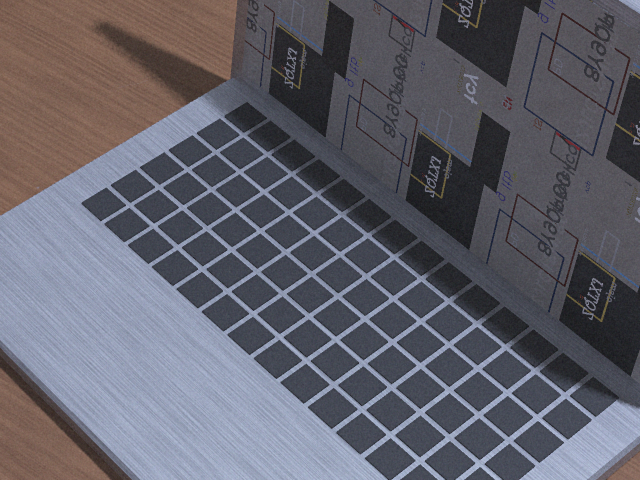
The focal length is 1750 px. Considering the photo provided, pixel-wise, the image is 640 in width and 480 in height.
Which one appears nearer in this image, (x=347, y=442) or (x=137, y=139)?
(x=347, y=442)

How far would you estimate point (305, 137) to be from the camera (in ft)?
3.023

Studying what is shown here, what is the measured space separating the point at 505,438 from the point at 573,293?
0.076 m

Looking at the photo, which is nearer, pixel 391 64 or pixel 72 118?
pixel 391 64

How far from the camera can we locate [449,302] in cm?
84.8

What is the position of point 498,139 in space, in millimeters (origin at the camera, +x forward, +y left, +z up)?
(808, -82, 46)

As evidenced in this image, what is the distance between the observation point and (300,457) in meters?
0.786

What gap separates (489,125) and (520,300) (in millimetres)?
93

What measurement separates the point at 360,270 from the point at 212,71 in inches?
6.87

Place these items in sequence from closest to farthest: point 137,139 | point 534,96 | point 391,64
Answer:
point 534,96, point 391,64, point 137,139

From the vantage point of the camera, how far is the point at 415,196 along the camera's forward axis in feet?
2.866

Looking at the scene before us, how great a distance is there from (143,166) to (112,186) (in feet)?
0.067

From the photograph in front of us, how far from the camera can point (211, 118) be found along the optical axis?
930mm

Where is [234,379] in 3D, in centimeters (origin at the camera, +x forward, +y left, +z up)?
(81.5, 4.0, -6.5)

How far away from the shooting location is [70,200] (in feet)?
2.915

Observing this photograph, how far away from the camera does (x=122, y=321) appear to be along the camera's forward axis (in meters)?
0.837

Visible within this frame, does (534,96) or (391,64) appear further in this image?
(391,64)

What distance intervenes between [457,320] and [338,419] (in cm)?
8.2

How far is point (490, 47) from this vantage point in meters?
0.786

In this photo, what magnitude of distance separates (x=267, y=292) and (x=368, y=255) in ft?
0.181

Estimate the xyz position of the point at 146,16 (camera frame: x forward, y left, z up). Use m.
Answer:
(1.001, 0.099, 0.128)

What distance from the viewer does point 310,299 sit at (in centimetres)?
84.6

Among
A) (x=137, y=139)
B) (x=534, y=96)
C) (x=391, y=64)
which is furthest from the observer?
(x=137, y=139)
